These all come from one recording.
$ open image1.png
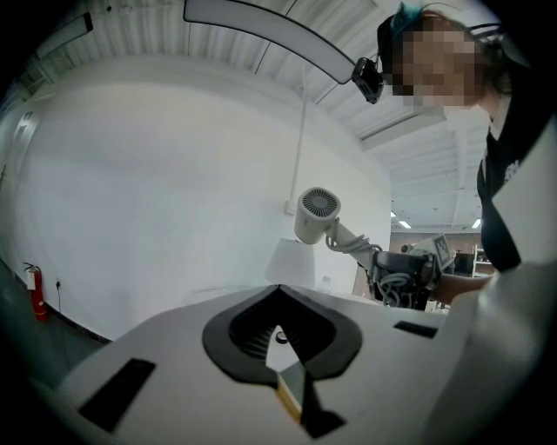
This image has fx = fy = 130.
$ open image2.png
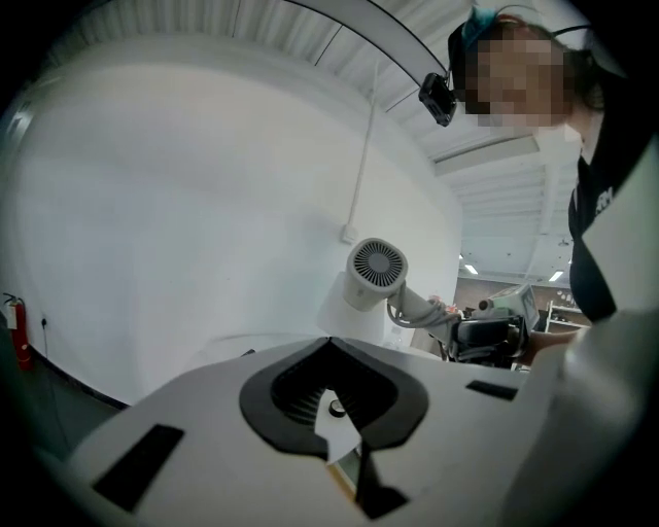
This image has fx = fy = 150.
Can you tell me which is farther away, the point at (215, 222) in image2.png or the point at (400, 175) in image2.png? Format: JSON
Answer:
{"estimate": "point at (400, 175) in image2.png"}
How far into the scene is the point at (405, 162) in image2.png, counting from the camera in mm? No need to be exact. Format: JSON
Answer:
{"estimate_mm": 1160}
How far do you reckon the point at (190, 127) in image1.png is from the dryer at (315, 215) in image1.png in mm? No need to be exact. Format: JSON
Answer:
{"estimate_mm": 1019}
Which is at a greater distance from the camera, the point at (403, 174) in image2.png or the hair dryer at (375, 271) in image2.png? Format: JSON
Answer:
{"estimate": "point at (403, 174) in image2.png"}
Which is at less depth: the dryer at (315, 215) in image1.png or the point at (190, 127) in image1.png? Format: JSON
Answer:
{"estimate": "dryer at (315, 215) in image1.png"}
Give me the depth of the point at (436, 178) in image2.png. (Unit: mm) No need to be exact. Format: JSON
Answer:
{"estimate_mm": 1471}
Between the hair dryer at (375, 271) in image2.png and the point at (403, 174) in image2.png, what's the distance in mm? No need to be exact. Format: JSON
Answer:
{"estimate_mm": 1362}
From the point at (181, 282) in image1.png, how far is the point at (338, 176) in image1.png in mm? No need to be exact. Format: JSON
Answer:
{"estimate_mm": 1586}
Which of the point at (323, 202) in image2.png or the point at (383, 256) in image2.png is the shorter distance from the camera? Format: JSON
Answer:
{"estimate": "point at (383, 256) in image2.png"}
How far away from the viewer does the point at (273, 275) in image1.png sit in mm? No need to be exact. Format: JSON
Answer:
{"estimate_mm": 469}
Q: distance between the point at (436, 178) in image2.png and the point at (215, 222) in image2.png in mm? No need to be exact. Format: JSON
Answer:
{"estimate_mm": 2131}
